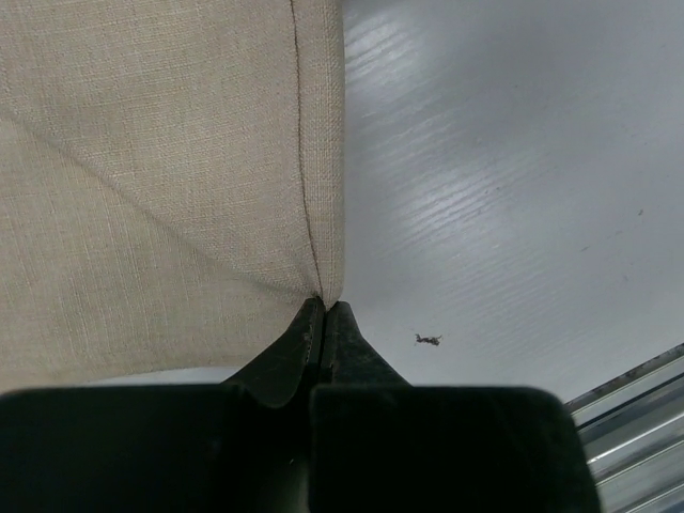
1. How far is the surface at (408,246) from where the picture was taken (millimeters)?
185
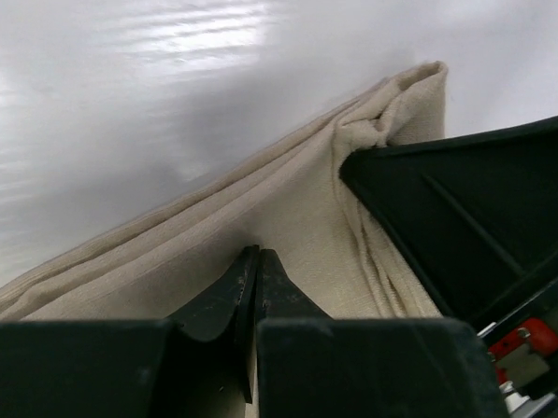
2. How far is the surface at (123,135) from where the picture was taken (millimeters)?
113
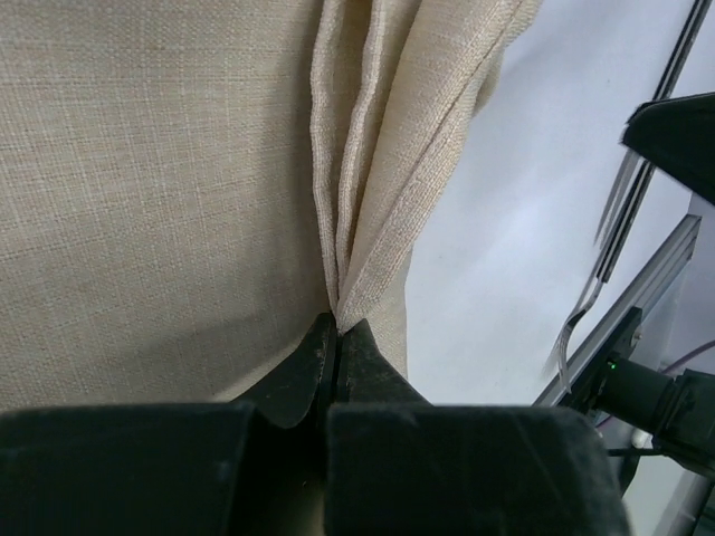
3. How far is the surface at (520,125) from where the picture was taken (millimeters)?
227
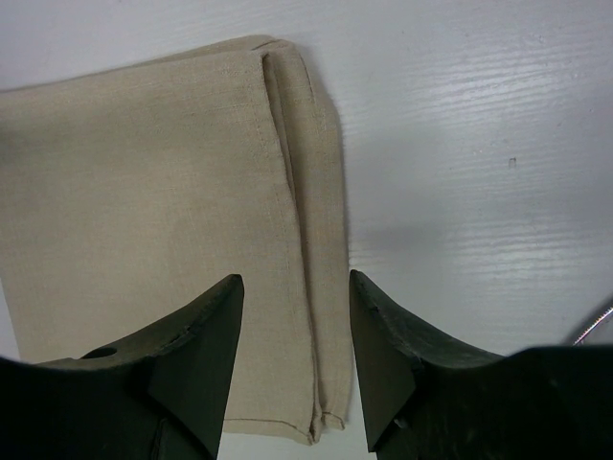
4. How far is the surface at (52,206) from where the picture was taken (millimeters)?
263
